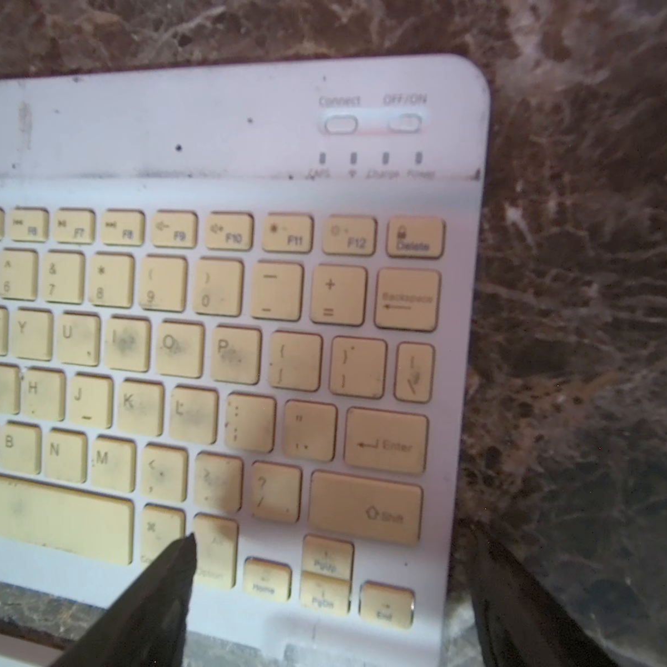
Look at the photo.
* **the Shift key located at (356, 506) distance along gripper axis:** 7 millimeters
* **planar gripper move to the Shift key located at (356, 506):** right: 6 millimeters / up: 9 millimeters
